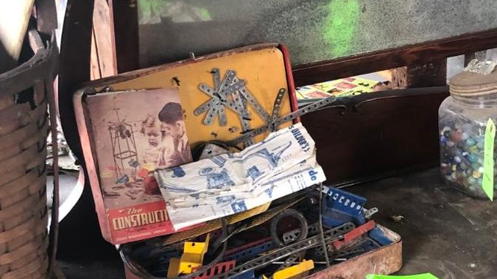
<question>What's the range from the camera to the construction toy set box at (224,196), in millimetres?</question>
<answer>2005</answer>
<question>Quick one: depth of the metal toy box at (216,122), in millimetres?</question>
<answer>2113</answer>
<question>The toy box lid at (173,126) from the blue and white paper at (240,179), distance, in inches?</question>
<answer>5.4</answer>
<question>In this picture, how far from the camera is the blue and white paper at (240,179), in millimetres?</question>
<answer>2041</answer>
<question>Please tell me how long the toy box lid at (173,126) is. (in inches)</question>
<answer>14.7</answer>
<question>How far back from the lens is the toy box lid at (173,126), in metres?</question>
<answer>2.042</answer>
